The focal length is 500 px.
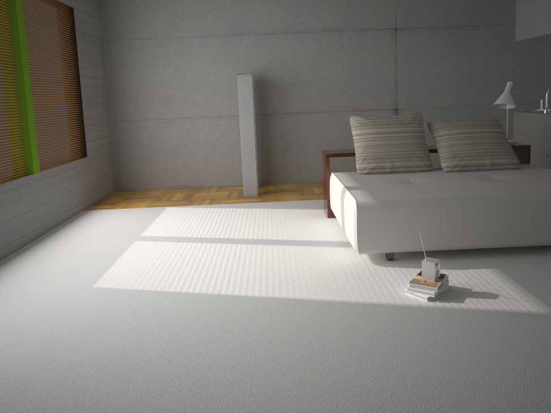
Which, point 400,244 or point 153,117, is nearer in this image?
point 400,244

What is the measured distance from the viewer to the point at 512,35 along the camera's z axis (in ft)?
24.4

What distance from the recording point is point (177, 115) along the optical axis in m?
7.65

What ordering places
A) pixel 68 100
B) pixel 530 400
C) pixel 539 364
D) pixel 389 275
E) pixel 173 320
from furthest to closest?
pixel 68 100 → pixel 389 275 → pixel 173 320 → pixel 539 364 → pixel 530 400

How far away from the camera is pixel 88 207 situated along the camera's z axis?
263 inches

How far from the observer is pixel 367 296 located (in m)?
3.41

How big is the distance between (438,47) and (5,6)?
19.1 feet

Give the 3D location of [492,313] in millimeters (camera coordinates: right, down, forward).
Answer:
(1312, 641, 3073)

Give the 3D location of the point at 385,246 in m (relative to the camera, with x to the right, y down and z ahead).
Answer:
(0.86, 0.32, 3.97)

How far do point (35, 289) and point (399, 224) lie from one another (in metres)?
2.80

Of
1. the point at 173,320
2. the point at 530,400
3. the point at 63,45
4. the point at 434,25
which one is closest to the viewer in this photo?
the point at 530,400

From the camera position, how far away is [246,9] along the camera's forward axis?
732 cm

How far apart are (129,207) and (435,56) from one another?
5.01m

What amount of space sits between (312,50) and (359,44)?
73 centimetres

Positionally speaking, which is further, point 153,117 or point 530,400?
point 153,117

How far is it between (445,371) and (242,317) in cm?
125

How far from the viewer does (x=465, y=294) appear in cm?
336

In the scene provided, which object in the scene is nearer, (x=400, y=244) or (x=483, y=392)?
(x=483, y=392)

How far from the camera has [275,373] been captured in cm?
254

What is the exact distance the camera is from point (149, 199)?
704 cm

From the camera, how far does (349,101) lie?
7636 mm

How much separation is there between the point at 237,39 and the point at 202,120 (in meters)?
1.35

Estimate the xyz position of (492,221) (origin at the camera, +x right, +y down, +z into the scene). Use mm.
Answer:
(1706, 116, 3934)
